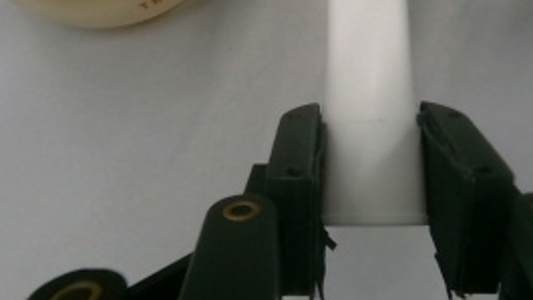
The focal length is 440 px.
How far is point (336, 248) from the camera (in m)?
0.16
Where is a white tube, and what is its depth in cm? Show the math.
Pixel: (375, 180)
Edges: (328, 49), (409, 49)
Apparent size = 409 − 328 = 81 px
True size ≈ 1.6 cm
Depth = focal length × true size / apparent size = 440 × 1.6 / 81 = 8.7 cm
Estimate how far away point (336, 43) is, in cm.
8.6
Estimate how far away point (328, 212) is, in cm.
7.9
